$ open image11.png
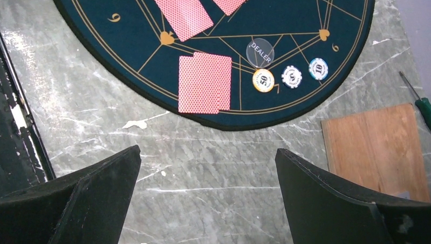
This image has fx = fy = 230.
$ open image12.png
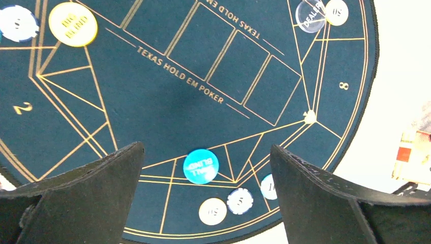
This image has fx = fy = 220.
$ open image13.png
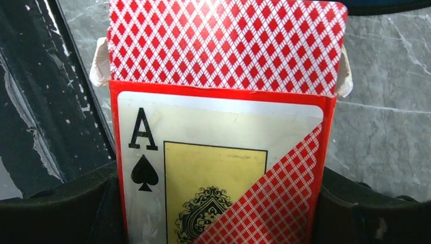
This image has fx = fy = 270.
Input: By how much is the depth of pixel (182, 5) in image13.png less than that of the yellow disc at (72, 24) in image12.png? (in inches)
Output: 7.5
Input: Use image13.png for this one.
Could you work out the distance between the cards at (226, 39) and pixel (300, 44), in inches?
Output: 0.8
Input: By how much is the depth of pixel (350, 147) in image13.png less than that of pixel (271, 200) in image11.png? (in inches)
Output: 2.5
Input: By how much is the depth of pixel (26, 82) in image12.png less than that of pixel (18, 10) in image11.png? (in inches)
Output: 2.1
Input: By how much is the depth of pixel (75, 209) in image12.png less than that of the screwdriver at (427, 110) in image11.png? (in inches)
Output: 15.8
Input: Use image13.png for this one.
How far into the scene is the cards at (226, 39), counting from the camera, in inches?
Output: 2.8
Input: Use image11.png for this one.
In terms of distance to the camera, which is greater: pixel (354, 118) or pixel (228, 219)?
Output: pixel (354, 118)
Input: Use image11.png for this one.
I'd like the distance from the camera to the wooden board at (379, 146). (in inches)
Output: 17.5
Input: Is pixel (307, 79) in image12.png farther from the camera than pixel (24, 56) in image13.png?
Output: Yes
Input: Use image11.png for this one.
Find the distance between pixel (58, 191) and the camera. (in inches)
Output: 3.0
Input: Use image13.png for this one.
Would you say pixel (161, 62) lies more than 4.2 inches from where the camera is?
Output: No
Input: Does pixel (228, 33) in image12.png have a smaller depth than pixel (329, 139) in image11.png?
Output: Yes
